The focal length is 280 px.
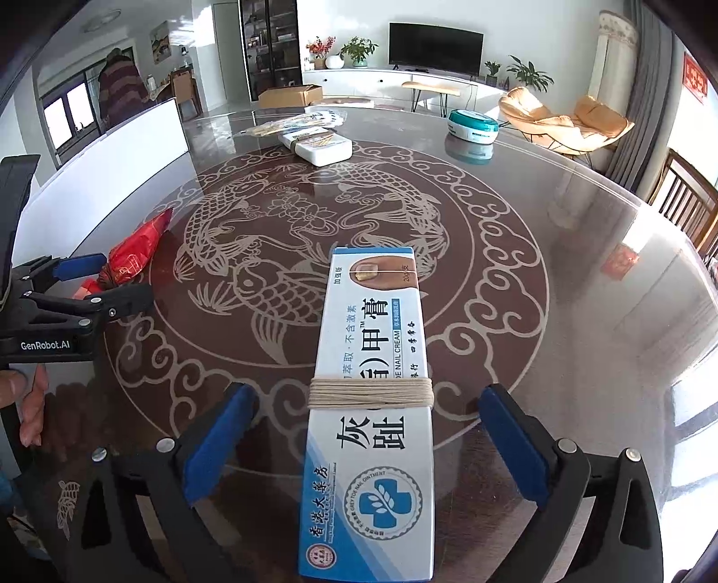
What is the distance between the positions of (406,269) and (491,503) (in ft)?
0.376

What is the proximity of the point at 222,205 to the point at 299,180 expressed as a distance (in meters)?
0.075

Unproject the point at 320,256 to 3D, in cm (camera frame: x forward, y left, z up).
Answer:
(17.0, 2.7, 3.3)

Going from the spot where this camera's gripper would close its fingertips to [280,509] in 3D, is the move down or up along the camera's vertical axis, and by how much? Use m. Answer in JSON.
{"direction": "down", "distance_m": 0.046}

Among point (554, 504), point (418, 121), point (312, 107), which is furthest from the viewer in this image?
point (312, 107)

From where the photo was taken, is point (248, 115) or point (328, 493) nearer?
point (328, 493)

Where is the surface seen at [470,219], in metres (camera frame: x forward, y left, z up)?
(0.196, -0.084, 0.070)

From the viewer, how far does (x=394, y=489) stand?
0.072m

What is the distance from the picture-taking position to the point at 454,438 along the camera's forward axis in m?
0.106

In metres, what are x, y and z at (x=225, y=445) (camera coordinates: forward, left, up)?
(0.080, 0.048, -0.048)

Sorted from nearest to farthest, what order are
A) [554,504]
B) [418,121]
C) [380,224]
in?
[554,504]
[380,224]
[418,121]

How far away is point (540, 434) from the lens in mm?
66

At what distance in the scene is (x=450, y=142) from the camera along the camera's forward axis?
0.995 ft

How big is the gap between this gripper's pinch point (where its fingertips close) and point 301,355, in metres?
0.034

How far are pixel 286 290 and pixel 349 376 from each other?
7.7 cm

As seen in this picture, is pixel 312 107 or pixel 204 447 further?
pixel 312 107

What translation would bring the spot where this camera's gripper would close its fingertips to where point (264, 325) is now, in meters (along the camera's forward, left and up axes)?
(0.011, 0.053, 0.028)

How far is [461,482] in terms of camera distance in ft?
0.309

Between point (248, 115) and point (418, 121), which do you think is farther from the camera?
point (248, 115)

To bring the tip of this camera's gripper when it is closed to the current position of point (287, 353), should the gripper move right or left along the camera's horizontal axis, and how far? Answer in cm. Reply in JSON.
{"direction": "left", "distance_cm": 3.8}

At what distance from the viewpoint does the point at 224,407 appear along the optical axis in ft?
0.284

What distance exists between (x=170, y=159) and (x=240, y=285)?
0.331 m

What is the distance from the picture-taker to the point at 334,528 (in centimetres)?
6.4

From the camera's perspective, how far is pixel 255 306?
148mm

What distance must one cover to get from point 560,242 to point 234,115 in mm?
647

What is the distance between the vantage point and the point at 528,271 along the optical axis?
6.44 inches

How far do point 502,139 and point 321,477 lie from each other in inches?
18.69
